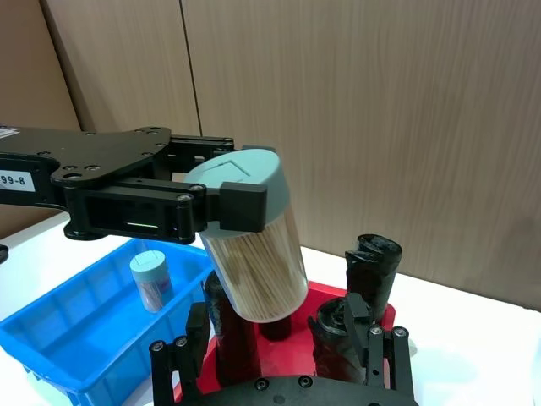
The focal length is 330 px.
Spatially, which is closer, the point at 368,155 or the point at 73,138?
the point at 73,138

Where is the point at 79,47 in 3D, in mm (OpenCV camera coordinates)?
(-425, -349, 738)

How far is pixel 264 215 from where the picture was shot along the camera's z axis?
5.24 inches

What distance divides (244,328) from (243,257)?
19.5 cm

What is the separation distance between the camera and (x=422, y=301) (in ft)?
1.633

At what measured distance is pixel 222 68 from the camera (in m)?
0.571

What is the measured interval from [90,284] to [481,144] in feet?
1.883

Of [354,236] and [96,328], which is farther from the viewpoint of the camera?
[354,236]

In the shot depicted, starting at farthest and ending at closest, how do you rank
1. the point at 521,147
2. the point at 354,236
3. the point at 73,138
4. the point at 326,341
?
the point at 354,236
the point at 521,147
the point at 326,341
the point at 73,138

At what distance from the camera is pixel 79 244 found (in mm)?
698

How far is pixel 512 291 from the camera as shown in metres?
0.471

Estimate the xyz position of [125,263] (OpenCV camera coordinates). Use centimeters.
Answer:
(-23.5, 9.9, 54.4)

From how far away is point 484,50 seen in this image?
37.5 cm

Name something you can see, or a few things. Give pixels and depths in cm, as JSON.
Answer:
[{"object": "swab tub", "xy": [254, 263], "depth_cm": 15.6}]

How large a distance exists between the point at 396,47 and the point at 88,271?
1.727 ft

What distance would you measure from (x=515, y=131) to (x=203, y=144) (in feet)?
1.284

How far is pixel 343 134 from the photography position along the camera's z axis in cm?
50.6

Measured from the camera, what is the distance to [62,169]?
0.128 metres
